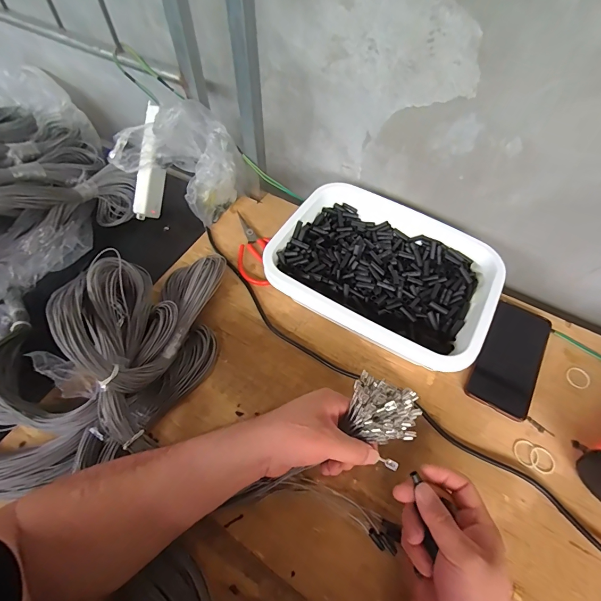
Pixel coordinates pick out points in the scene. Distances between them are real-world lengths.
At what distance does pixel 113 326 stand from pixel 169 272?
0.15 metres

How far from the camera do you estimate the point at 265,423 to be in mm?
342

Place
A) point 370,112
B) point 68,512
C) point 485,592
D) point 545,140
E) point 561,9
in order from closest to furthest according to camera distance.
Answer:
point 485,592, point 68,512, point 561,9, point 545,140, point 370,112

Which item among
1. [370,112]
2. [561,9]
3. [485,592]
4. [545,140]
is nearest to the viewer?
[485,592]

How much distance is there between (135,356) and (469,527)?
0.40 m

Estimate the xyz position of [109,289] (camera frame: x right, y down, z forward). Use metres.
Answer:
(-0.239, -0.014, 0.440)

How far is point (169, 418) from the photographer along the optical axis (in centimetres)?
44.4

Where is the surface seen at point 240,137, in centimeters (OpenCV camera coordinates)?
(-9.4, -25.7, 55.4)

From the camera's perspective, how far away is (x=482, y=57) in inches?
15.79

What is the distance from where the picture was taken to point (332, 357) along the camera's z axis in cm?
48.9

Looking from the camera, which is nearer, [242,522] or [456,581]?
[456,581]

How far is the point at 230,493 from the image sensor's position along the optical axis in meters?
0.35

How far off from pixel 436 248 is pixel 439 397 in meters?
0.21

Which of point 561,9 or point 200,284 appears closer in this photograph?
point 561,9

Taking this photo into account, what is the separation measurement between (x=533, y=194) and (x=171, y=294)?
52.9 cm

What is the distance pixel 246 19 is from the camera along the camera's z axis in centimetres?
41.6

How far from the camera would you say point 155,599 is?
347 mm

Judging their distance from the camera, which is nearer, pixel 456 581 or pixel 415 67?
pixel 456 581

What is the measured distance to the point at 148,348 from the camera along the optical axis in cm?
44.2

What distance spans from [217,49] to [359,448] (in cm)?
64.0

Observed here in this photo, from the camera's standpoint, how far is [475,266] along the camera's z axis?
0.50 meters

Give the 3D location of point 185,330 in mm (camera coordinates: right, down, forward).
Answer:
(-154, 40, 472)

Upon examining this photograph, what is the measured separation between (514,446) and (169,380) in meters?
0.44
